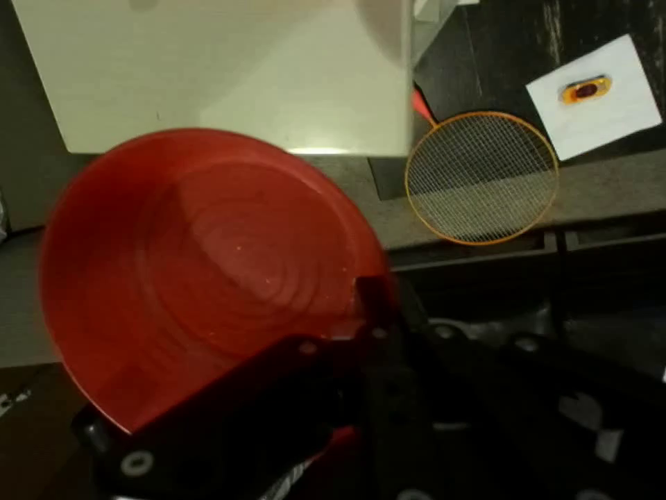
Question: Is point (418, 79) nearer the camera than point (113, 309) is? Yes or no?
Answer: no

Question: Ranking point (642, 201) and point (606, 156) by distance from the camera, which comes out farther?
Answer: That would be point (642, 201).

Question: please estimate depth for point (30, 150)
Give it in cm.
Answer: Close to 140.6 cm.

